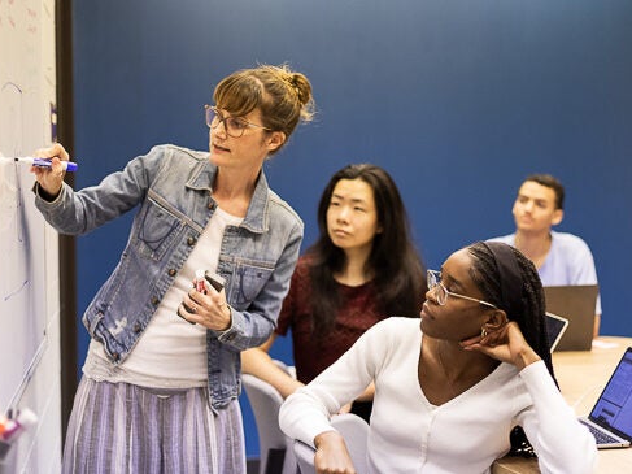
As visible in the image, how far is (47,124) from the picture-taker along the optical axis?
306cm

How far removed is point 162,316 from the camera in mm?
2417

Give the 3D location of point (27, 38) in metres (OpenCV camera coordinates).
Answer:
(-0.74, -0.51, 2.53)

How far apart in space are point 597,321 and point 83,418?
278 cm

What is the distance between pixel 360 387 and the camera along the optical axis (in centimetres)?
248

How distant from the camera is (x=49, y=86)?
337cm

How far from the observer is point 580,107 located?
546 centimetres

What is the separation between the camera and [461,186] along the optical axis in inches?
211

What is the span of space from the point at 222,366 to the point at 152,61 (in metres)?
2.69

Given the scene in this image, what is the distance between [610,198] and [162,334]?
12.3ft

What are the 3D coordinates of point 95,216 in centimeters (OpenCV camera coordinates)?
(-52, -5, 232)

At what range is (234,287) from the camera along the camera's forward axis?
2.49 m

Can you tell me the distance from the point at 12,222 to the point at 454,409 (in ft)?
3.58

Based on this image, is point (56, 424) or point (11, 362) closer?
point (11, 362)

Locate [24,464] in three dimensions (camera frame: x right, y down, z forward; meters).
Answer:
(-0.73, 0.56, 2.45)

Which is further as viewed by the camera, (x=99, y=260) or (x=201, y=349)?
(x=99, y=260)

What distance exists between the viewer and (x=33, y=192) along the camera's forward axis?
7.75 ft

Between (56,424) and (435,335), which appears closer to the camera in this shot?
(435,335)

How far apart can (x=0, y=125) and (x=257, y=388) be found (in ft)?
4.94

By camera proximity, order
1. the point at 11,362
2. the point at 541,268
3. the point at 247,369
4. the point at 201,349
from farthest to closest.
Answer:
the point at 541,268
the point at 247,369
the point at 201,349
the point at 11,362

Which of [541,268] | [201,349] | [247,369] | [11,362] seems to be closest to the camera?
[11,362]

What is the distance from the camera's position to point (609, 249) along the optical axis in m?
5.54

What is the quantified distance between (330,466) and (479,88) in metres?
3.52
